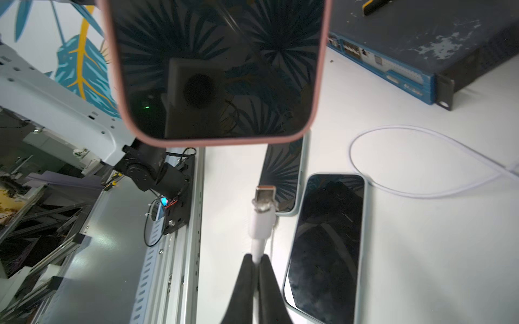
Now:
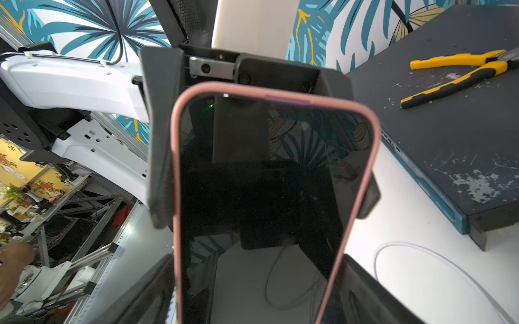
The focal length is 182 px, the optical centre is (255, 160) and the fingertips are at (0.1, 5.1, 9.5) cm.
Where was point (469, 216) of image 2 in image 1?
[436, 74]
